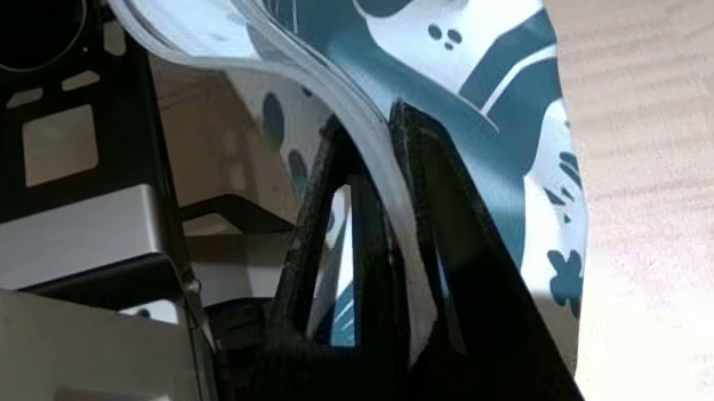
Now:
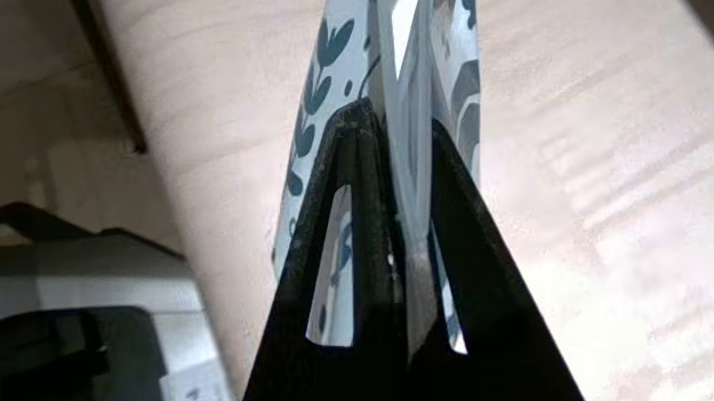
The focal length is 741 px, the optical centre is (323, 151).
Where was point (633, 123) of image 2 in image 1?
out of view
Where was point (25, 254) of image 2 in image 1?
[237, 243]
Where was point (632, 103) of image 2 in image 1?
out of view
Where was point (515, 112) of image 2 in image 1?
out of view
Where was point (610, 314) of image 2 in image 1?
out of view
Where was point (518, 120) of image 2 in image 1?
out of view
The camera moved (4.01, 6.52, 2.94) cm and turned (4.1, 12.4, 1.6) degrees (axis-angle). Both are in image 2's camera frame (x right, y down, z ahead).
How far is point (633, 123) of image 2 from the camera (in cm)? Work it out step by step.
Match in image 1: out of view, so can't triangulate
Depth ≈ 26.8 cm
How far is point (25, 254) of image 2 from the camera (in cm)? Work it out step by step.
Match in image 1: (237, 243)
Lens distortion: small
Without the rotation = (237, 243) rotated by (-4.1, -12.4, -1.6) degrees = (69, 309)
Parallax in y = 309 - 254 = 55 px
Pixels from centre = 309 - 151 = 158 px
Depth = (focal length * move down - pixels from centre * move ahead) / parallax = (741 * 6.52 - 158 * 2.94) / 55 = (4831.32 - 464.52) / 55 = 4366.8 / 55 = 79.4 cm
